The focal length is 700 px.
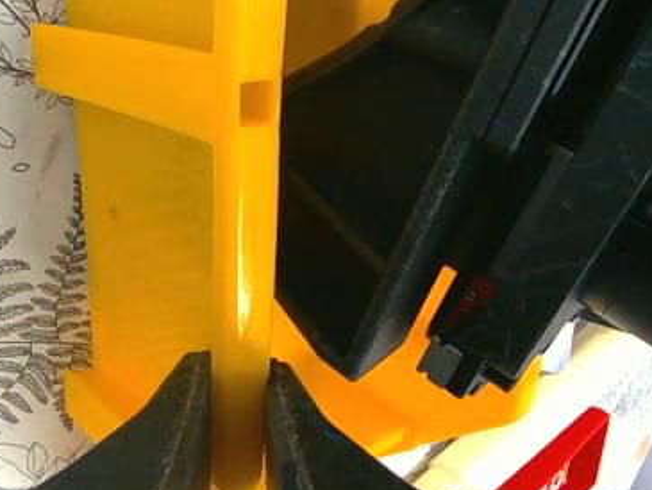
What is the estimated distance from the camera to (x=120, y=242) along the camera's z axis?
16.0 centimetres

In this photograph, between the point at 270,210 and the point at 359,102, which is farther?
the point at 359,102

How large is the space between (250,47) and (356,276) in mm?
55

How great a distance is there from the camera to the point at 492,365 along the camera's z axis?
12.5 cm

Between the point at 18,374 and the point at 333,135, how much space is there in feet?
0.362

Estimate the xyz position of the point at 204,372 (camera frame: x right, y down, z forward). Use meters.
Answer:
(-0.023, 0.024, 0.131)

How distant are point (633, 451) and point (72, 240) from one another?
601 mm

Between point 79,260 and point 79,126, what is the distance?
41 millimetres

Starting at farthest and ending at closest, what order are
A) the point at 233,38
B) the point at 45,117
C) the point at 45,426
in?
the point at 45,426
the point at 45,117
the point at 233,38

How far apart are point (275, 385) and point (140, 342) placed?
0.056 meters

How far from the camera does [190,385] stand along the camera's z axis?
121 millimetres

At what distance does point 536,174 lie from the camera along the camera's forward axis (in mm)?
121

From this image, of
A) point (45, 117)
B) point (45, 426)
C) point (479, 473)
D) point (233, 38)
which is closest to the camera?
point (233, 38)

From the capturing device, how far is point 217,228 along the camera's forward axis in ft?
0.370

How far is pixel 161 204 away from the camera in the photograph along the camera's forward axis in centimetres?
14.1

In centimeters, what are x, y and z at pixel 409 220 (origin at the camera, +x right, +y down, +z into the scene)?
(1.4, -0.4, 12.0)

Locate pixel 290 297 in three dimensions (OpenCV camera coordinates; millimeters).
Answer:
(-8, 11, 147)

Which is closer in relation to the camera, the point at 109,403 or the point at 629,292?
the point at 629,292

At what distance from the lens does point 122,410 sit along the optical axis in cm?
17.3

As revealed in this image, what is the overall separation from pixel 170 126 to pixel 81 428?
0.125m

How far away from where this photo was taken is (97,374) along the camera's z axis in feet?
0.616

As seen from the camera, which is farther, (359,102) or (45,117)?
(45,117)

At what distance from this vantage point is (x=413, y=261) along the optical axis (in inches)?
4.80
